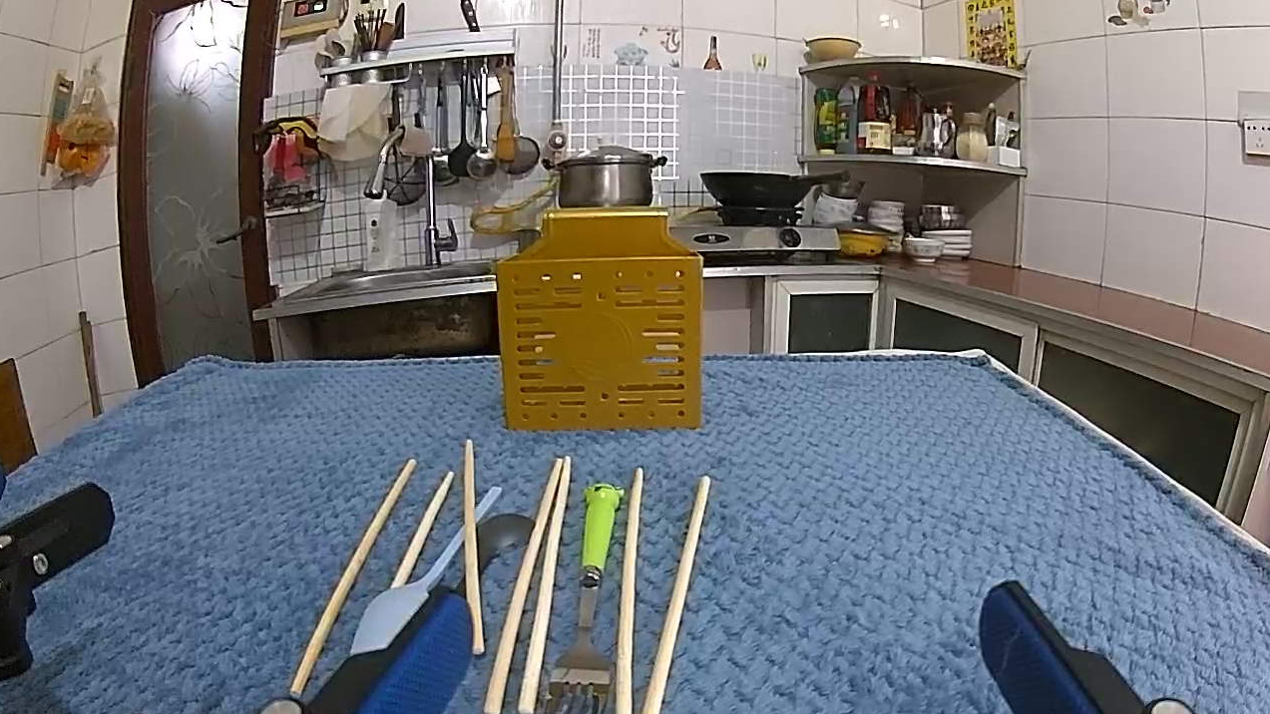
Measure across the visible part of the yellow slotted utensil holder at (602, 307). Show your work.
Real size: about 14.9 cm
Edge pixels: (498, 320), (701, 317)
Size in the image = sqrt((701 - 498)^2 + (320 - 317)^2) = 203 px
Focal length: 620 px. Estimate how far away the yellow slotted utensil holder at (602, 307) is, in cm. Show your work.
Distance from the camera = focal length * real size / size in the image = 620 * 14.9 / 203 = 45.5 cm
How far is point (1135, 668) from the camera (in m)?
0.21
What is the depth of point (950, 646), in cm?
23.6
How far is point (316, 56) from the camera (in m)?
1.32
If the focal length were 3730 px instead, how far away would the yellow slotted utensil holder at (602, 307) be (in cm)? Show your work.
Distance from the camera = focal length * real size / size in the image = 3730 * 14.9 / 203 = 273.8 cm
